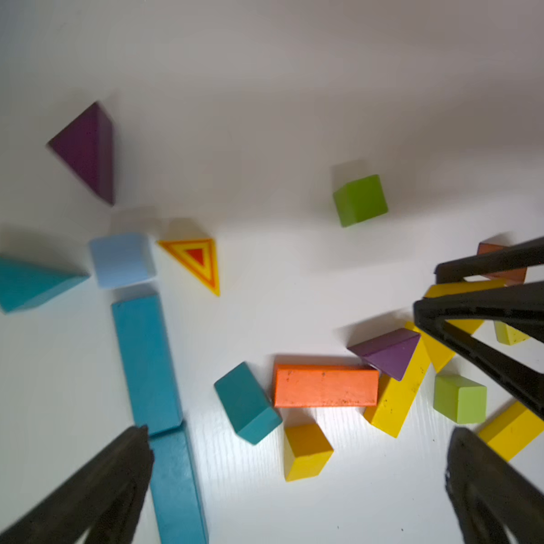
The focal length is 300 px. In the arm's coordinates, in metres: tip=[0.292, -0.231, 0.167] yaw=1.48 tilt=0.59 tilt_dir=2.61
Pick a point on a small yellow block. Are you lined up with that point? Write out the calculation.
Small yellow block: at (307, 451)
Going straight down, the gripper lands at: (246, 350)
Error right in the image ≈ 0.040 m
Error up in the image ≈ -0.064 m
Image right, in the arm's axes = (cos(yaw), sin(yaw)) = (cos(1.48), sin(1.48)) = (0.091, 0.996)
Image up, in the arm's axes = (-sin(yaw), cos(yaw)) = (-0.996, 0.091)
Move = error right × image right + error up × image up = 0.040 × (0.091, 0.996) + (-0.064) × (-0.996, 0.091) = (0.067, 0.034) m
New position = tip + move = (0.292, -0.231) + (0.067, 0.034) = (0.359, -0.197) m
Length of the move = √(0.067² + 0.034²) = 0.075 m
Lined up (within 0.02 m)? 0.075 ≥ 0.02, so no
